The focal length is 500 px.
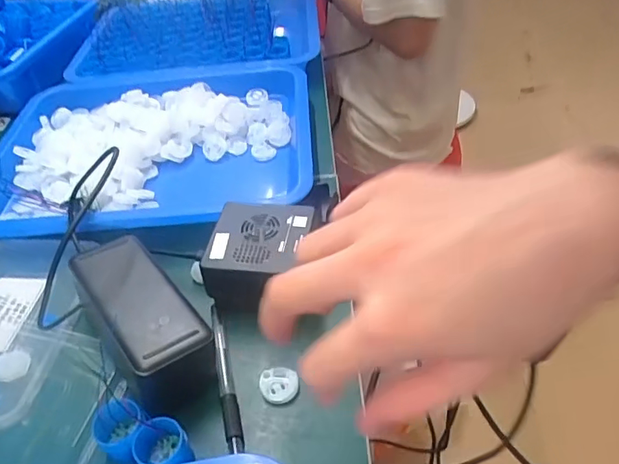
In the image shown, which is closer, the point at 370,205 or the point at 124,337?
the point at 370,205

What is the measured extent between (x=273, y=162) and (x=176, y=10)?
37.0 cm

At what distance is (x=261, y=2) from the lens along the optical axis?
0.756 meters

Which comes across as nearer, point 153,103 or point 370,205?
point 370,205

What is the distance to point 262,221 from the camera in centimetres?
39.2

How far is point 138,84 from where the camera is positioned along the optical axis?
607 mm

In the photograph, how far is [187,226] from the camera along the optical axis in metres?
0.458

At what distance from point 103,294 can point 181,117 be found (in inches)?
10.61

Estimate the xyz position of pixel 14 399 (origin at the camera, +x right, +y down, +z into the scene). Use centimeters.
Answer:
(-20.3, 11.5, 34.0)

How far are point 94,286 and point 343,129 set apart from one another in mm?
628

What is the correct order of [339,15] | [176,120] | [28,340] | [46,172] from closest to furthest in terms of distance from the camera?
[28,340], [46,172], [176,120], [339,15]

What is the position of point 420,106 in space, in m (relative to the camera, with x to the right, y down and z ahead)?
(0.191, -0.216, 0.871)

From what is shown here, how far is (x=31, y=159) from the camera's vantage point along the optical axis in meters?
0.529

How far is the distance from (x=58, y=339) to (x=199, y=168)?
22.1cm

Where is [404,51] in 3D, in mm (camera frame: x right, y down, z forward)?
(140, -268, 749)

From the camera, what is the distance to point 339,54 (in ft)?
2.960

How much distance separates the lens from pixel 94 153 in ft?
1.655

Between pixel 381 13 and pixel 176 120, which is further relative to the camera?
pixel 381 13

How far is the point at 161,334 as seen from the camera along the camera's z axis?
316 millimetres

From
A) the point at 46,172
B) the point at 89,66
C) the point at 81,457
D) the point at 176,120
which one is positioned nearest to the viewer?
the point at 81,457

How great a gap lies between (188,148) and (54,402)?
28.7 cm

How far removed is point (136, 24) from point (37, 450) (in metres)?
0.586

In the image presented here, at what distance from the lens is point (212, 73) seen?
0.612m
